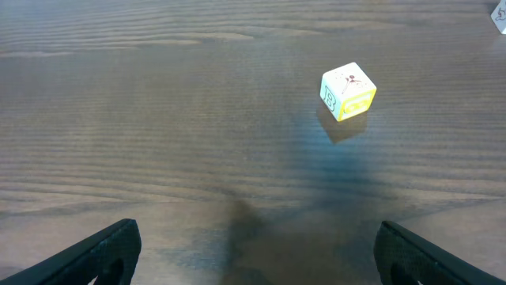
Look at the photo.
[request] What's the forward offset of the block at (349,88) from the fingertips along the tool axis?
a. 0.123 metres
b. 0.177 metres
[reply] a.
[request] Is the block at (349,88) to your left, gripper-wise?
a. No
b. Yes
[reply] a.
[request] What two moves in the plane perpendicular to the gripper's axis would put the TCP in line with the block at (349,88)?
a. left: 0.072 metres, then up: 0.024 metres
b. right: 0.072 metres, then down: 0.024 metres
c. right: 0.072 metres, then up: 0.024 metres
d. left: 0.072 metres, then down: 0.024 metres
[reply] c.
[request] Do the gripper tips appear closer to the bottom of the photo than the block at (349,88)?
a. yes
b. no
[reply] a.
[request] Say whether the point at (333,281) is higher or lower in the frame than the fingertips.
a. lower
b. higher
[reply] a.
